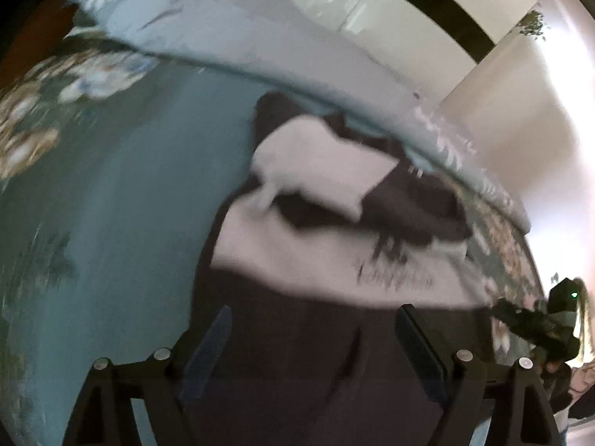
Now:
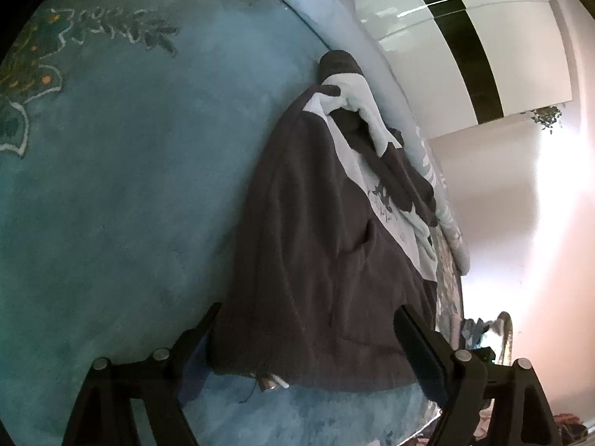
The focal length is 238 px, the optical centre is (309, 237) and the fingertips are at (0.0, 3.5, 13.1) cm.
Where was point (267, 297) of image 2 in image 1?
out of view
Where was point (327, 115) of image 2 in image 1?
[261, 224]
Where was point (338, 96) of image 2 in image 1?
[263, 189]
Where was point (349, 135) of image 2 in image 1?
[307, 217]
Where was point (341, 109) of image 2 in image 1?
[278, 198]
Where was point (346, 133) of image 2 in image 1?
[303, 218]
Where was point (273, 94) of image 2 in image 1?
[189, 235]
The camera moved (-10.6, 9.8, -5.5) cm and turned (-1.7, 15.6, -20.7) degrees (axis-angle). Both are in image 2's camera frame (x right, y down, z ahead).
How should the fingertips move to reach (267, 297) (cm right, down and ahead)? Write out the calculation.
Same point in image 1: out of view, so can't triangulate
Depth by eye: about 10.5 cm
Right of the camera = (x - centre x) * depth / focal length = (267 - 309) * 10.5 / 238 = -1.9 cm
Down from the camera = (y - centre y) * depth / focal length = (297 - 237) * 10.5 / 238 = 2.6 cm
Offset = (right, down, depth) - fingertips = (-1.9, 2.6, 10.5) - (0.0, 3.5, 13.1) = (-1.9, -0.9, -2.6) cm
Is that point where the fingertips would close? maybe
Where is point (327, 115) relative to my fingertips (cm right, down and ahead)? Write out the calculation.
Same point in image 1: (261, 224)
Lens distortion: large, but it mostly cancels out here
Without the rotation = (261, 224) rotated by (1.7, -15.6, 20.7) degrees = (199, 185)
Disparity in x = 199 - 327 = -128 px
Pixels from centre = 199 - 309 = -110 px
Depth = (focal length * move right - pixels from centre * move ahead) / disparity = (238 * (-10.6) - (-110) * (-5.5)) / (-128) = (-2522.8 - 605) / (-128) = -3127.8 / (-128) = 24.4 cm
Right of the camera: about 2.0 cm
Down from the camera: about -13.8 cm
Offset = (right, down, depth) - fingertips = (2.0, -13.8, 24.4) - (0.0, 3.5, 13.1) = (2.0, -17.3, 11.3) cm
Is that point where the fingertips would close? no
